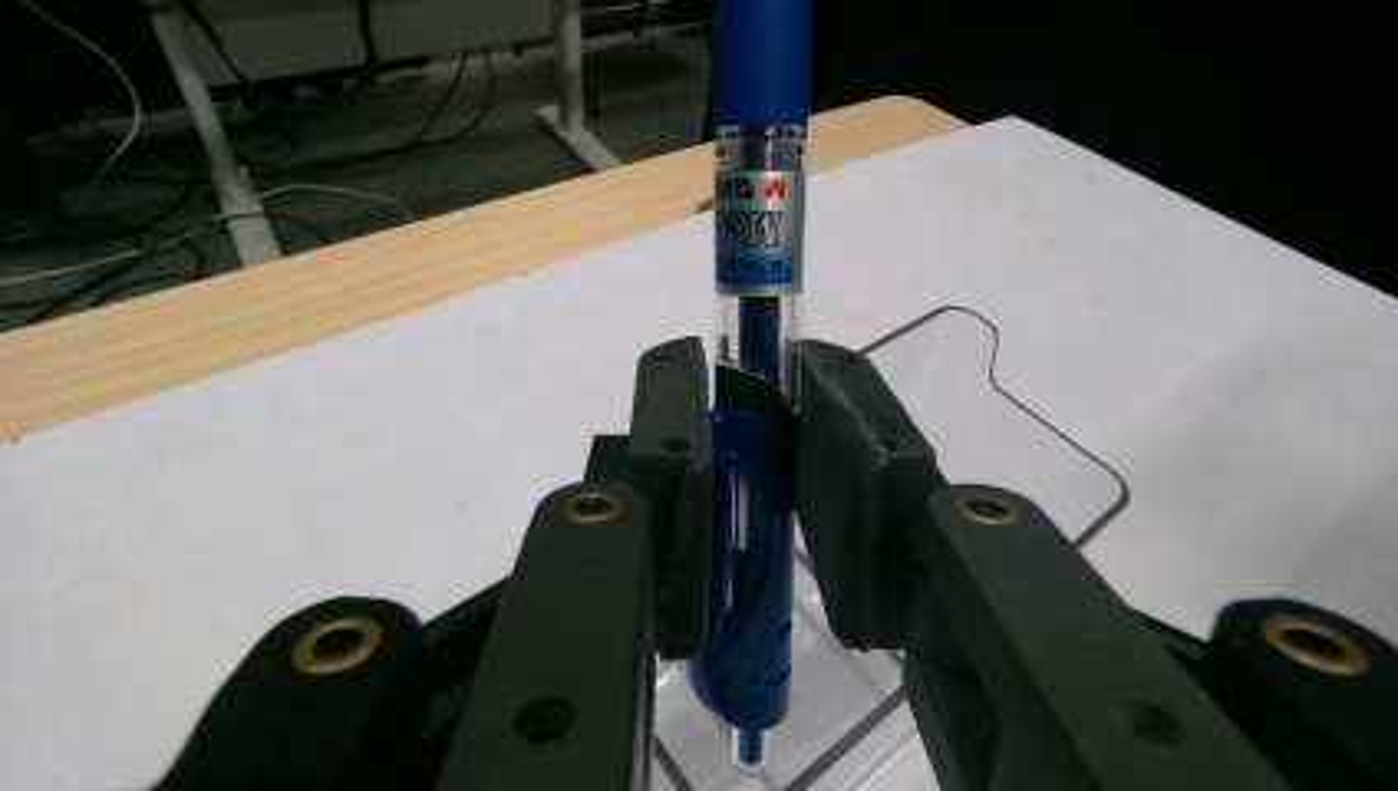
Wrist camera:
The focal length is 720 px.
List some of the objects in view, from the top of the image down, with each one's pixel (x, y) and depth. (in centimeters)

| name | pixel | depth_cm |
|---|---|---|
| black cable | [51, 235] | 134.6 |
| white paper sheet | [1244, 387] | 33.1 |

